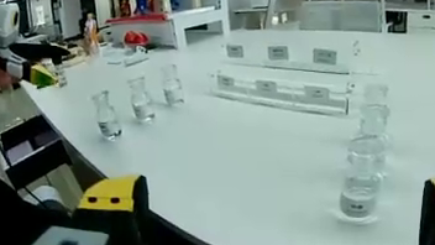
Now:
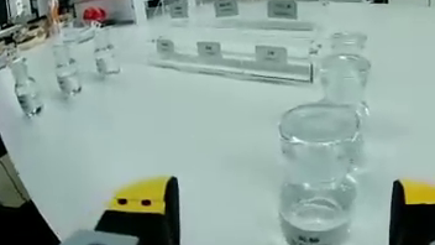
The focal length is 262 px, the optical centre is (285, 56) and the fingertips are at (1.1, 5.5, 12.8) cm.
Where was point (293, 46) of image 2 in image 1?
[333, 85]
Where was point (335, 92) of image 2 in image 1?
[368, 127]
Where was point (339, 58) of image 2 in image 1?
[371, 108]
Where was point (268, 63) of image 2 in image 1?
[314, 99]
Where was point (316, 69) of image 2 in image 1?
[352, 105]
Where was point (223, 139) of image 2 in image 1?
[289, 155]
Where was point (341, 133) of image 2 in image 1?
[373, 152]
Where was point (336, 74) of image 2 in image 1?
[370, 118]
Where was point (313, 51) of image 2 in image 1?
[349, 91]
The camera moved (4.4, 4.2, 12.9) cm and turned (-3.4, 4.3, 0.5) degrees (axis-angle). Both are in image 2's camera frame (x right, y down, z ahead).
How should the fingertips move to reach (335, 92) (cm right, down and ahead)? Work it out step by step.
In image 1: (368, 127)
Lens distortion: too large to triangulate
Depth ≈ 18.8 cm
Right of the camera = (x - centre x) × depth / focal length = (335 - 285) × 18.8 / 262 = 3.6 cm
Down from the camera = (y - centre y) × depth / focal length = (92 - 56) × 18.8 / 262 = 2.6 cm
From the fingertips = (right, down, depth) - fingertips = (3.6, 2.6, 18.8) - (1.1, 5.5, 12.8) = (2.5, -2.9, 6.0) cm
Would the fingertips close on that exact spot? no
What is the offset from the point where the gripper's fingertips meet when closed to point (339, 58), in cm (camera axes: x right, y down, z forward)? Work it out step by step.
In image 1: (371, 108)
Lens distortion: too large to triangulate
Depth ≈ 19.0 cm
Right of the camera = (x - centre x) × depth / focal length = (339 - 285) × 19.0 / 262 = 3.9 cm
Down from the camera = (y - centre y) × depth / focal length = (58 - 56) × 19.0 / 262 = 0.1 cm
From the fingertips = (right, down, depth) - fingertips = (3.9, 0.1, 19.0) - (1.1, 5.5, 12.8) = (2.8, -5.4, 6.2) cm
Would the fingertips close on that exact spot? no
